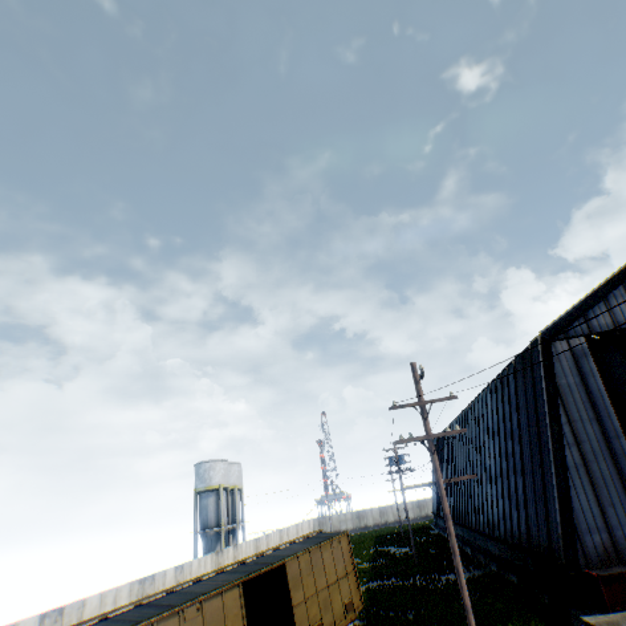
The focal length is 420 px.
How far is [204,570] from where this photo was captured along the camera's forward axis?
3078 cm

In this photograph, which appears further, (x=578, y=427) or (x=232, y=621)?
(x=578, y=427)

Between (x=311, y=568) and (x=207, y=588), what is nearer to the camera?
(x=207, y=588)

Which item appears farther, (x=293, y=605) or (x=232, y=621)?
(x=293, y=605)

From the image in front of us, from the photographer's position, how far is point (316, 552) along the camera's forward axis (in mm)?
19019

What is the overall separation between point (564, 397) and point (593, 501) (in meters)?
4.46

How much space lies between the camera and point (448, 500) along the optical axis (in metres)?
45.7

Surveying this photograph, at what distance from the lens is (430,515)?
7450cm

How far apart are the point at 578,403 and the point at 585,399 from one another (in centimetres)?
39

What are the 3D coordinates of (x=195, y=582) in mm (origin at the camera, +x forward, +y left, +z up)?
(15546, 4002, -9450)

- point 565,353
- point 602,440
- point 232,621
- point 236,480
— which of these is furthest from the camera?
point 236,480

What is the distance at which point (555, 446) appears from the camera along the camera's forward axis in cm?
1818

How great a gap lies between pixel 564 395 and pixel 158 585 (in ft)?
78.0

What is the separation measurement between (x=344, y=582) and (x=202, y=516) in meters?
37.8

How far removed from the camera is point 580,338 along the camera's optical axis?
19.8 metres

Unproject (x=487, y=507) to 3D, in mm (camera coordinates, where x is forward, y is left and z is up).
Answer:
(28656, -12204, -13484)

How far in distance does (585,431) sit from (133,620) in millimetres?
18440

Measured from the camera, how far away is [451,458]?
44.7 m

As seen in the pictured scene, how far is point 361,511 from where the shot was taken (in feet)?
251

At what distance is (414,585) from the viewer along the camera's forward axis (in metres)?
26.1

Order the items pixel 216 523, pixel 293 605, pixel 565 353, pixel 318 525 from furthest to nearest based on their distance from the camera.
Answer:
pixel 318 525
pixel 216 523
pixel 565 353
pixel 293 605

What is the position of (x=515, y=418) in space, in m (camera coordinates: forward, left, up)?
(23.26, -11.59, -6.02)

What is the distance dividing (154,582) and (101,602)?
4820mm
